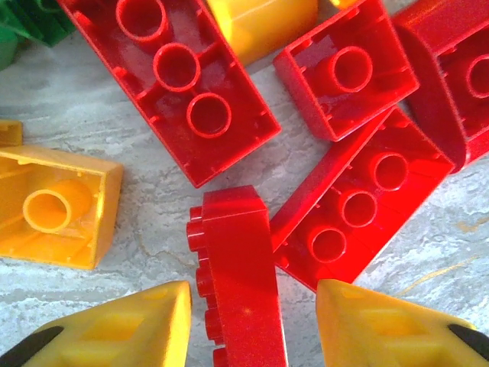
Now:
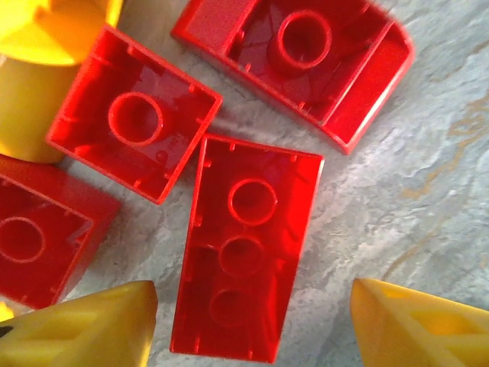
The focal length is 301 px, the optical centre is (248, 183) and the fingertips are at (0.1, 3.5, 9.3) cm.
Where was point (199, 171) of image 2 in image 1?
[375, 130]
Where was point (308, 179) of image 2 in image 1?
[434, 177]
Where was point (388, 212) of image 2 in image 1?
[442, 233]
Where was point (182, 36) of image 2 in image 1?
[403, 27]
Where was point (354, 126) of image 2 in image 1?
[478, 154]
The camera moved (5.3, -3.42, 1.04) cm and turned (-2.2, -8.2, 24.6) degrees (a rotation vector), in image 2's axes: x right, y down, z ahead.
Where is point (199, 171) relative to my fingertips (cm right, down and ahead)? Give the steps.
In image 1: (375, 130)
Lens distortion: small
Corrected for the turn = (375, 130) rotated by (2.2, 8.2, -24.6) degrees = (390, 53)
Parallax in x = 390 - 199 = 191 px
Pixels from centre = 390 - 248 = 142 px
Depth = (focal length * move right - pixels from centre * move ahead) / parallax = (301 * 5.3 - 142 * 1.04) / 191 = (1595.3 - 147.68) / 191 = 1447.62 / 191 = 7.6 cm
Right of the camera = (x - centre x) * depth / focal length = (199 - 248) * 7.6 / 301 = -1.2 cm
Down from the camera = (y - centre y) * depth / focal length = (171 - 183) * 7.6 / 301 = -0.3 cm
Offset = (right, down, depth) - fingertips = (-1.2, -0.3, 7.6) - (0.1, 3.5, 9.3) = (-1.3, -3.8, -1.7) cm
Between the fingers? no
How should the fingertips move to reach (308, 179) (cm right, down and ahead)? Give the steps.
In image 1: (434, 177)
Lens distortion: small
Corrected for the turn = (434, 177) rotated by (2.2, 8.2, -24.6) degrees = (475, 69)
Parallax in x = 475 - 308 = 167 px
Pixels from centre = 475 - 248 = 227 px
Depth = (focal length * move right - pixels from centre * move ahead) / parallax = (301 * 5.3 - 227 * 1.04) / 167 = (1595.3 - 236.08) / 167 = 1359.22 / 167 = 8.1 cm
Right of the camera = (x - centre x) * depth / focal length = (308 - 248) * 8.1 / 301 = 1.6 cm
Down from the camera = (y - centre y) * depth / focal length = (179 - 183) * 8.1 / 301 = -0.1 cm
Offset = (right, down, depth) - fingertips = (1.6, -0.1, 8.1) - (0.1, 3.5, 9.3) = (1.5, -3.6, -1.2) cm
Between the fingers? no
